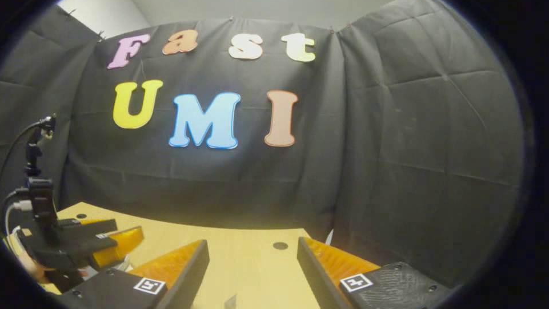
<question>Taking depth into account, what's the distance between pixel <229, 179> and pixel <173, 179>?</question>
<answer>Looks like 0.28 meters.</answer>
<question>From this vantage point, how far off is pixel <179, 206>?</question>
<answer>Close to 0.81 meters.</answer>
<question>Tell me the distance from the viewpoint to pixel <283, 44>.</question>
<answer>Approximately 0.93 meters.</answer>
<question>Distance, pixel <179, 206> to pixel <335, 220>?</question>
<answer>0.82 meters or so.</answer>
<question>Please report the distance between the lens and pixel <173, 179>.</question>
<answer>Depth: 0.81 meters.</answer>
